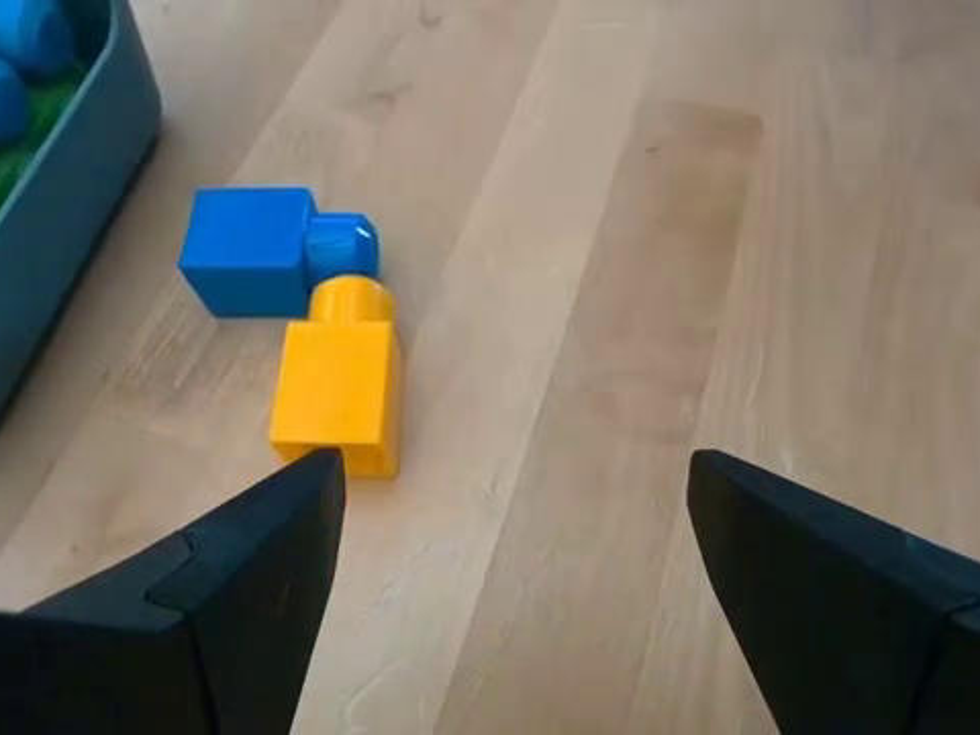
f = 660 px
### If I push the orange studded brick at 339,382 from its right side, will it move away from the centre or toward the centre of the photo?
Away from the centre.

### If a grasp were aimed at the exact centre of this view, on which side of the gripper would the blue studded brick at 258,250 be, left or right?
Left.

